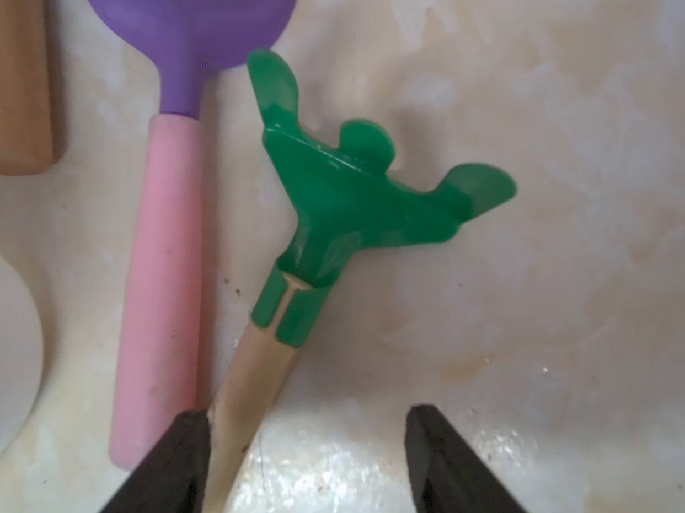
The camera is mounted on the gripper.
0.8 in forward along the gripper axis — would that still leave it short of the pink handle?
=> Yes.
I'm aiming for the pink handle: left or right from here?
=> Left.
